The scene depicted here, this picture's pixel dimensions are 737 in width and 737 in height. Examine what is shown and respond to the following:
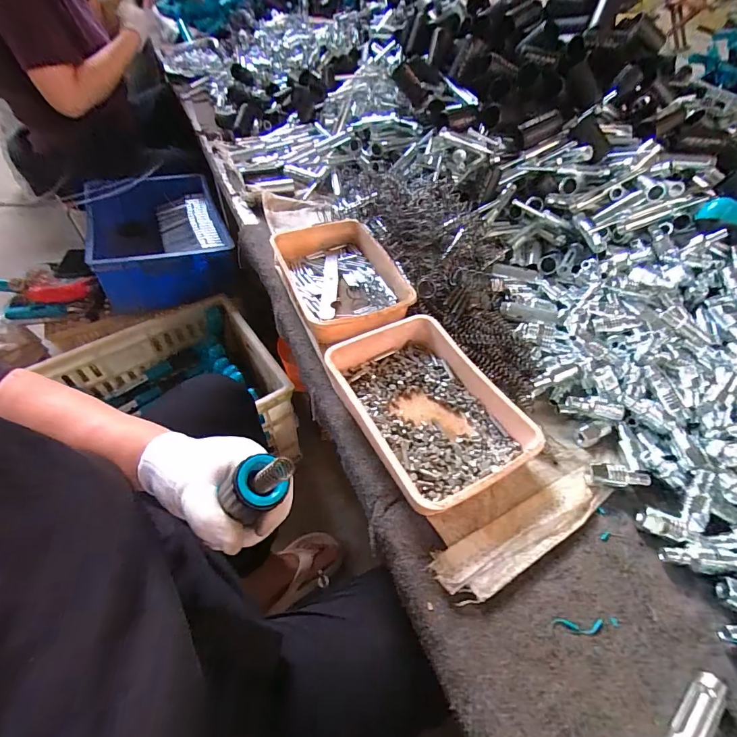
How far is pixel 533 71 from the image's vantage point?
598 mm

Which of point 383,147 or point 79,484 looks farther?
point 383,147

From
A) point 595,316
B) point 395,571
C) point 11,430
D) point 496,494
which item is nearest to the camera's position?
point 11,430

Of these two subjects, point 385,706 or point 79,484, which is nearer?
point 79,484

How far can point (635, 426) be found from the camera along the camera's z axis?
1.325 ft

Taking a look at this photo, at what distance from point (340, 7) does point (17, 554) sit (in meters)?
1.260

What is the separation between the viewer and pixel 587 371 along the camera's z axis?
16.64 inches

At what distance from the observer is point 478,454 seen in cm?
38.8

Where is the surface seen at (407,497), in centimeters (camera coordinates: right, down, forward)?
(3.5, 11.6, 35.9)

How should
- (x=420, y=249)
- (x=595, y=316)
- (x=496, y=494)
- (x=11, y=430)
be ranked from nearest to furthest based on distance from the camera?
(x=11, y=430), (x=496, y=494), (x=595, y=316), (x=420, y=249)

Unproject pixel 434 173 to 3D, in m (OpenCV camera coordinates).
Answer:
(0.107, -0.314, 0.639)

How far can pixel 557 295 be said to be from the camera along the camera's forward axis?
20.81 inches

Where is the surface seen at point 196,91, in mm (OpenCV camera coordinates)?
(-467, -754, 1083)

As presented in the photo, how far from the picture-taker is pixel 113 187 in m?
1.076

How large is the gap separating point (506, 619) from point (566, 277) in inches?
17.53

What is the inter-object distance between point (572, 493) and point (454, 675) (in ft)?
0.609

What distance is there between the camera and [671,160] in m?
0.580

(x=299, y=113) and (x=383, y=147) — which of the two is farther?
(x=299, y=113)

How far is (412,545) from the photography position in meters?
0.338

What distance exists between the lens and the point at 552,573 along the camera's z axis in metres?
0.328

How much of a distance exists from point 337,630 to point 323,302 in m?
0.373

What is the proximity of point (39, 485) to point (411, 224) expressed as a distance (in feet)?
1.637

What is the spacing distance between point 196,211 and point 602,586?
1207 millimetres
